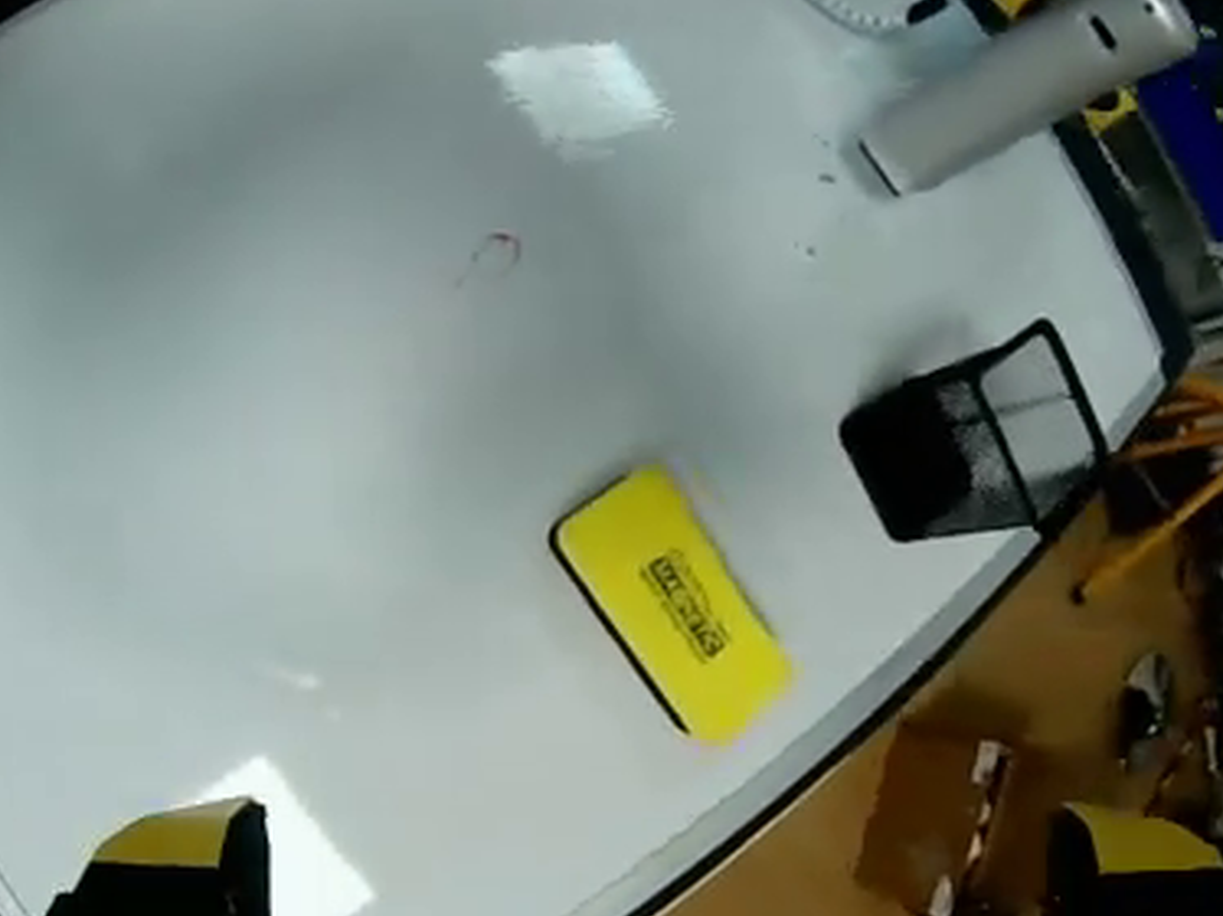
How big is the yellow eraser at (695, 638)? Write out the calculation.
Real size ~ 11.1 cm
Edges: (599, 494), (750, 720)
Apparent size = sqrt((750 - 599)**2 + (720 - 494)**2) = 272 px
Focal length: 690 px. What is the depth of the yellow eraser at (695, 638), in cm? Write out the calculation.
Depth = focal length * real size / apparent size = 690 * 11.1 / 272 = 28.2 cm
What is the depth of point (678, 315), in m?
0.312
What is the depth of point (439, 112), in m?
0.277
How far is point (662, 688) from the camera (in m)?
0.264
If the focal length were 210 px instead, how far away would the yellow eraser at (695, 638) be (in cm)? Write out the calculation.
Depth = focal length * real size / apparent size = 210 * 11.1 / 272 = 8.6 cm
